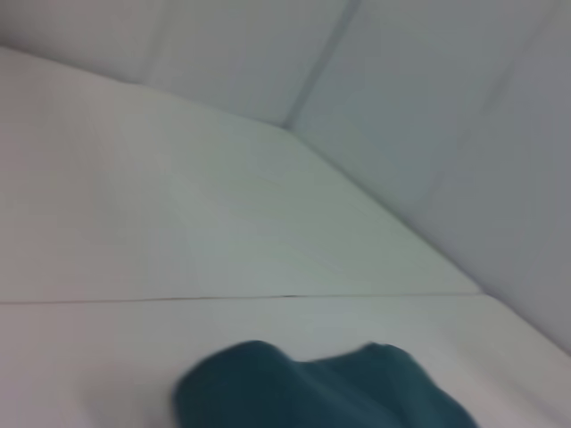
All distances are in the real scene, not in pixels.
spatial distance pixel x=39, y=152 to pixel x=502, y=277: 70.4 cm
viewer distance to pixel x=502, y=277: 88.3 cm
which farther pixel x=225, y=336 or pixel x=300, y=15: pixel x=300, y=15
